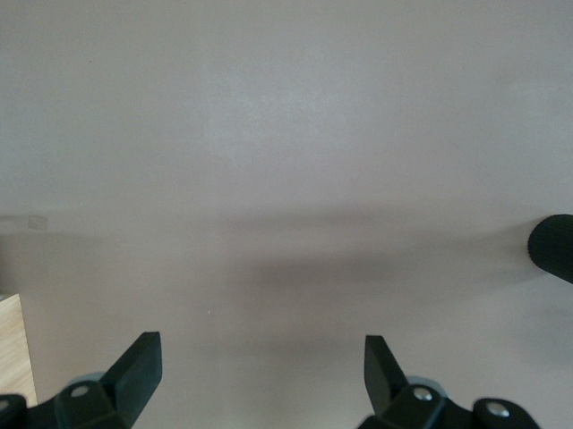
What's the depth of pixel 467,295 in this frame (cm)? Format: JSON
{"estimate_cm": 56.0}

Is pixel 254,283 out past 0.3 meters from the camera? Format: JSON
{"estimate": true}

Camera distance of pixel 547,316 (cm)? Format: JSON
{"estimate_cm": 56.6}

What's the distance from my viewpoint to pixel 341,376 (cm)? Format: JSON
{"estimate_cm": 58.5}

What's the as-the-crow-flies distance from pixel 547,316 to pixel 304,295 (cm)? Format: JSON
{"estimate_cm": 40.2}

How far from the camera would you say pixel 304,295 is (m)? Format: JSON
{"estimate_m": 0.561}

